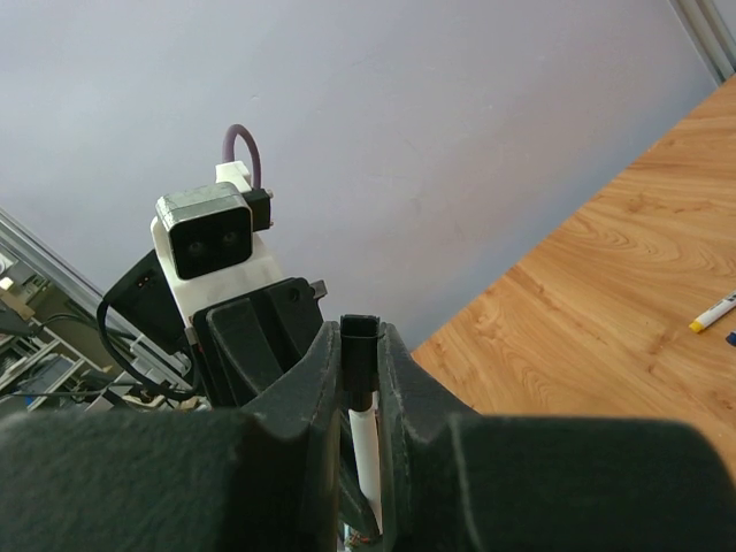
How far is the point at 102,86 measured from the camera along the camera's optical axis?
66.7cm

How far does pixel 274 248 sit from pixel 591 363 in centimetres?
51.1

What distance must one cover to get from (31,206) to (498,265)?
788 millimetres

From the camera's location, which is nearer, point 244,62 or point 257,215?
point 257,215

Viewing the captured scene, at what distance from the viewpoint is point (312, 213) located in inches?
29.62

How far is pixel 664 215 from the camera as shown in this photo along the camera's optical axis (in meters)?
0.560

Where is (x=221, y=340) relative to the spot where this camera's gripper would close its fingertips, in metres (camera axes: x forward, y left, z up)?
(0.059, 0.060, -0.012)

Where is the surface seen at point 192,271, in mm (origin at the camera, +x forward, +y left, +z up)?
(229, 88, 1)

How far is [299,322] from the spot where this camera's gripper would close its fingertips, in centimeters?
8.2

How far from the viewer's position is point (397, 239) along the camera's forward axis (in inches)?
30.62

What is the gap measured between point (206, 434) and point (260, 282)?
8.51 inches

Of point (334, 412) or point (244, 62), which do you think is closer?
point (334, 412)

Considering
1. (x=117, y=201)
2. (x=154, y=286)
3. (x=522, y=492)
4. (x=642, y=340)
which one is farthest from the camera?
(x=117, y=201)

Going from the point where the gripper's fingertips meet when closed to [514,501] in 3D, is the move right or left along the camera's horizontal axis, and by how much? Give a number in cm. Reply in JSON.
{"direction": "right", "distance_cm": 1.7}

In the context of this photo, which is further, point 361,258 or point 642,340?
point 361,258

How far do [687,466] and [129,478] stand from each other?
39 millimetres

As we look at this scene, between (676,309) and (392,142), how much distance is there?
463 mm

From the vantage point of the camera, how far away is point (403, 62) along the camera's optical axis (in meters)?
0.691

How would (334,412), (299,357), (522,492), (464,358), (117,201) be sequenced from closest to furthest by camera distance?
(522,492) → (334,412) → (299,357) → (464,358) → (117,201)

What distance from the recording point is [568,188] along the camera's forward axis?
770 mm

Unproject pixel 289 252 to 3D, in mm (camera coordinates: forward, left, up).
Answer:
(770, 130, 35)

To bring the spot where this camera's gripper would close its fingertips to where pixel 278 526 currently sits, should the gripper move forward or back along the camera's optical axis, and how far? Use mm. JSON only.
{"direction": "back", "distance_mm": 98}

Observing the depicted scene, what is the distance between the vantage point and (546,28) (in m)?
0.691

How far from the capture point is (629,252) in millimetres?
555

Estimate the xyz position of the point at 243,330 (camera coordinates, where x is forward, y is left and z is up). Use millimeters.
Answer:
(214, 58, -28)

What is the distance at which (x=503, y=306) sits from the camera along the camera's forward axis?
0.672 meters
